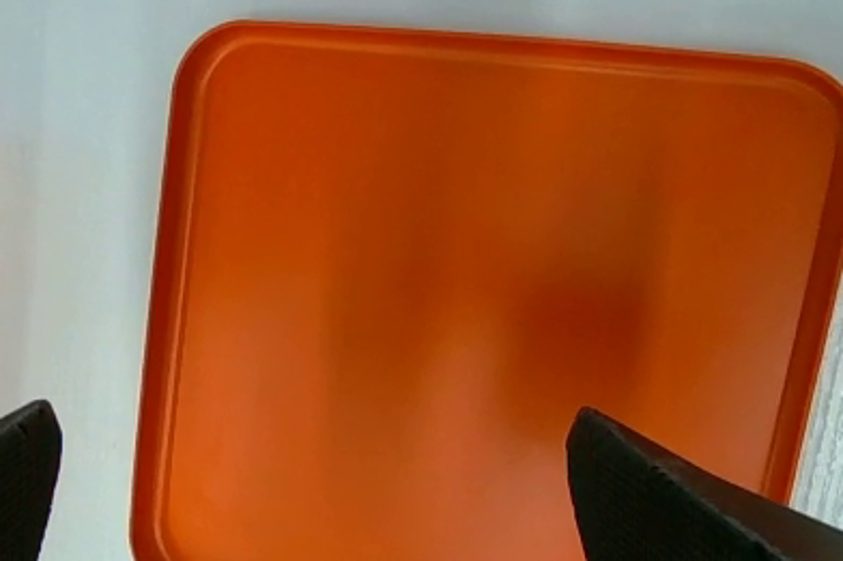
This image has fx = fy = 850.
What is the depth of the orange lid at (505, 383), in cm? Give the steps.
Real size ≈ 19.1 cm
Edge pixels: (148, 345), (805, 415)
Size in the image = √((805 − 148)² + (415 − 345)²) = 661 px
Depth = focal length × real size ÷ size in the image = 850 × 19.1 ÷ 661 = 24.6 cm
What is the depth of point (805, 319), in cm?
20.9
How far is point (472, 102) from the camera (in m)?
0.232
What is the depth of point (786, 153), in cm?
20.6
